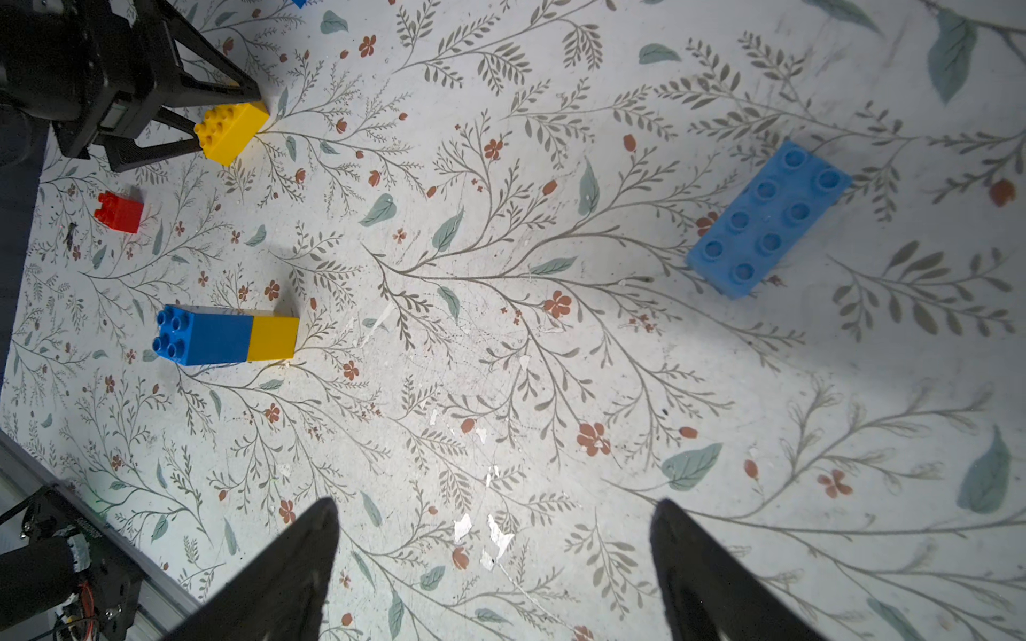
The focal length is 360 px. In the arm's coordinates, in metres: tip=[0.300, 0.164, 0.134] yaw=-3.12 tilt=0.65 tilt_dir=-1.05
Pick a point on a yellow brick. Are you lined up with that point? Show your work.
Yellow brick: pixel (230, 125)
Where the gripper would land, going straight down: (572, 427)
Offset right in the picture ≈ -0.282 m
Offset up in the picture ≈ 0.218 m
Picture right, in the arm's axes = (cos(yaw), sin(yaw)) = (cos(-3.12), sin(-3.12)) = (-1.000, -0.022)
Picture up, in the arm's axes = (-sin(yaw), cos(yaw)) = (0.022, -1.000)
Move = offset right × picture right + offset up × picture up = -0.282 × (-1.000, -0.022) + 0.218 × (0.022, -1.000) = (0.287, -0.212) m
Target = tip + move = (0.300, 0.164) + (0.287, -0.212) = (0.587, -0.048) m
Distance to move = √(0.287² + (-0.212)²) = 0.357 m
Lined up (within 0.02 m)? 0.357 ≥ 0.02, so no
